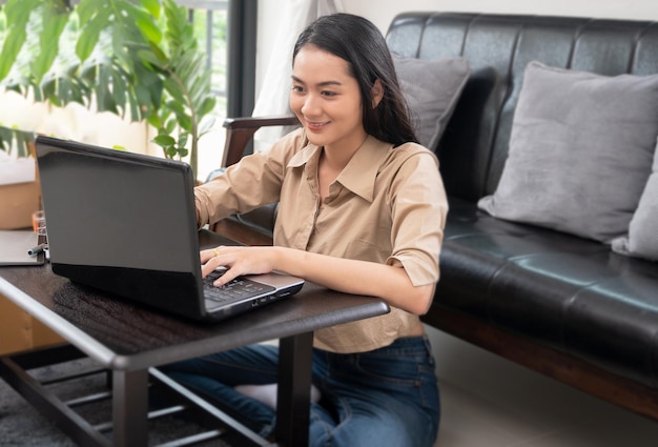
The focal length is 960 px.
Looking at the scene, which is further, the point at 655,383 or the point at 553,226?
the point at 553,226

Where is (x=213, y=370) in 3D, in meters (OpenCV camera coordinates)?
(-0.26, 0.33, 2.16)

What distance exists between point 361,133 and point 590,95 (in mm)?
1050

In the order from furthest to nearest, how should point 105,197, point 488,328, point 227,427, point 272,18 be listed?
point 272,18 > point 488,328 > point 227,427 > point 105,197

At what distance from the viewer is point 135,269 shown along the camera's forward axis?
4.42 feet

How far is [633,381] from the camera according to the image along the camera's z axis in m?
1.98

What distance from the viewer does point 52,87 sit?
3611 mm

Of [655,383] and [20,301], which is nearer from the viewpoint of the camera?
[20,301]

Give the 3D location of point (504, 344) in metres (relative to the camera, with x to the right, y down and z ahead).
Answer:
(0.41, 0.28, 2.25)

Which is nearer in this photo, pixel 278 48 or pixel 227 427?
pixel 227 427

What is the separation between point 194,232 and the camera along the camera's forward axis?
4.17ft

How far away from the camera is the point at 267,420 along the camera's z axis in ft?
6.56

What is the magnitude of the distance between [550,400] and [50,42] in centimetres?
220

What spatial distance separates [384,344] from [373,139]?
1.37 feet

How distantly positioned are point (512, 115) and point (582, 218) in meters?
0.52

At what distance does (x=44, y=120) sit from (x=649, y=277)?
278cm

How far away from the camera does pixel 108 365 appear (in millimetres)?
1156

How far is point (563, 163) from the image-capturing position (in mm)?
2551

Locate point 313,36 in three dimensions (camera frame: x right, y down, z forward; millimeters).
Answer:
(-26, -324, 1653)

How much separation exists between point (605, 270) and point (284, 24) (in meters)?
1.91

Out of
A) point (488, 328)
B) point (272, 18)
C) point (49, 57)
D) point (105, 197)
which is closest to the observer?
point (105, 197)

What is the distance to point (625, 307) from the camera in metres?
1.95

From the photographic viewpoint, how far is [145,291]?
135cm
